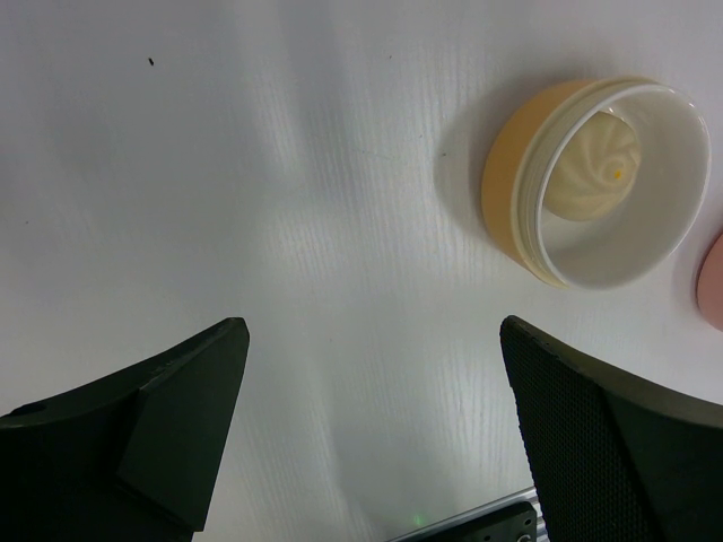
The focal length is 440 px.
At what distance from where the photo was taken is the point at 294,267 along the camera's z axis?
0.248 metres

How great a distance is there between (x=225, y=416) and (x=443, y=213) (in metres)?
0.176

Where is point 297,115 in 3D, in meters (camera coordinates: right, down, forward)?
(-0.035, -0.077, 0.218)

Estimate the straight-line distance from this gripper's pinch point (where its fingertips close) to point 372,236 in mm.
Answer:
112

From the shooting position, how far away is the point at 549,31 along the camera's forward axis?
0.238 meters

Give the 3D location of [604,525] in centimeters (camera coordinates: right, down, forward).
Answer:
(4.5, 4.8, 8.3)

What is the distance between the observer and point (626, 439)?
75 mm

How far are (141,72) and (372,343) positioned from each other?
0.191 metres

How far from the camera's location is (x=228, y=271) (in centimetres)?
23.8

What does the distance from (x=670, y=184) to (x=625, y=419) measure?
0.228 m

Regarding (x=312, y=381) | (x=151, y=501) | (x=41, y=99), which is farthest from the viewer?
(x=312, y=381)

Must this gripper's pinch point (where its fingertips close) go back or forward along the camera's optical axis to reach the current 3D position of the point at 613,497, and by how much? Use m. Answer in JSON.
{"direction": "back", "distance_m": 0.070}

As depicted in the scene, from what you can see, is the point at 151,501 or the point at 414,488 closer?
the point at 151,501

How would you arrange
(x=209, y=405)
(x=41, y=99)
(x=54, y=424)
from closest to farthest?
(x=54, y=424)
(x=209, y=405)
(x=41, y=99)

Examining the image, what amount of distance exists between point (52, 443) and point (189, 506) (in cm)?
5.4

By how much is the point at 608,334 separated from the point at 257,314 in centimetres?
26.6

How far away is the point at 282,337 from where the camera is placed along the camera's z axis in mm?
262

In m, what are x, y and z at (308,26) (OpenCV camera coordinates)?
(-0.027, -0.115, 0.205)

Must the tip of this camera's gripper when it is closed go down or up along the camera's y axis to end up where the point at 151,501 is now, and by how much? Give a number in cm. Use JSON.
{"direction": "down", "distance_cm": 2.7}

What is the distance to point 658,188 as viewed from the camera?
255 millimetres

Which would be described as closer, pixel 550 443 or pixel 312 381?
pixel 550 443

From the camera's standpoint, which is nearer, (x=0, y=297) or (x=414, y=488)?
(x=0, y=297)

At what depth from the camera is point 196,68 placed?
199mm

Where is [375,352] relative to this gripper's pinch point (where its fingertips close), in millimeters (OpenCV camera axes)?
(4, 33, 136)

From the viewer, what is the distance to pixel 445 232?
0.266 metres

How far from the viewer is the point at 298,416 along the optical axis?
28.7 centimetres

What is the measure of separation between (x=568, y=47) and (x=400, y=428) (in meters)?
0.264
